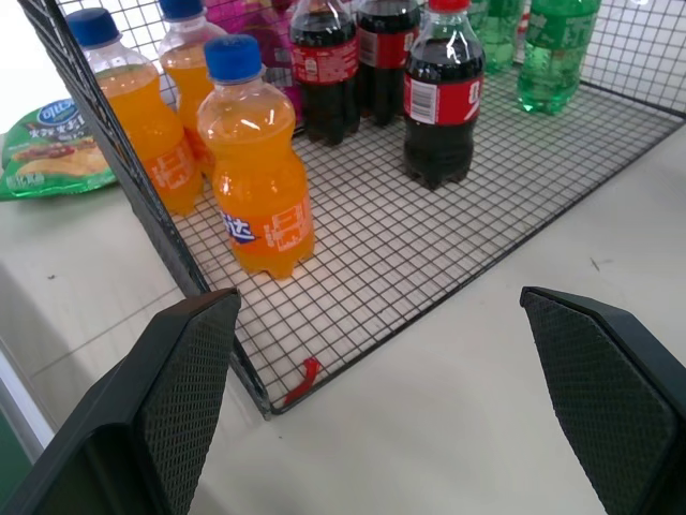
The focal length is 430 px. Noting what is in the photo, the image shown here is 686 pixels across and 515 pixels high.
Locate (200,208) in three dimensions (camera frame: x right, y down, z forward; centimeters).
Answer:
(-12.5, -4.5, 37.4)

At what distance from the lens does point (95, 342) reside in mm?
286

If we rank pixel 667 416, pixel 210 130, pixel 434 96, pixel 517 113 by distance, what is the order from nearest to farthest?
pixel 667 416
pixel 210 130
pixel 434 96
pixel 517 113

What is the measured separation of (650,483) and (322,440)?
185mm

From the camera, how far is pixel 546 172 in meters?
0.376

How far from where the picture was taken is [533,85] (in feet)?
1.384

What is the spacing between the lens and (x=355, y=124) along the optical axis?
0.420m

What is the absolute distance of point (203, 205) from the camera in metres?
0.377

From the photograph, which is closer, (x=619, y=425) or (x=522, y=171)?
(x=619, y=425)

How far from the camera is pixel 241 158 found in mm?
240

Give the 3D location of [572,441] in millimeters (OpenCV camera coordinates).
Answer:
(46, 37, 83)

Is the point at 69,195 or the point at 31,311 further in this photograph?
the point at 69,195

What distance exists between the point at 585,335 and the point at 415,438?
0.165 meters

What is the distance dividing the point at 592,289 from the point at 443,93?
0.171 m

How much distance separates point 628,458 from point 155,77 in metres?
0.335

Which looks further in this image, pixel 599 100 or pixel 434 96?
pixel 599 100

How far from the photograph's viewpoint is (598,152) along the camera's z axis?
38.9cm

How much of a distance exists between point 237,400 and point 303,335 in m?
0.057

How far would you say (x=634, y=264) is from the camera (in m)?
0.293

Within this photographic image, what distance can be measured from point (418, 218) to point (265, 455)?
212 mm

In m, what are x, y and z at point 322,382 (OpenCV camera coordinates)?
(-0.011, 0.073, 0.249)

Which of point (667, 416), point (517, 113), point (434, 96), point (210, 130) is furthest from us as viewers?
point (517, 113)

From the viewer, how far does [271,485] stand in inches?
8.38
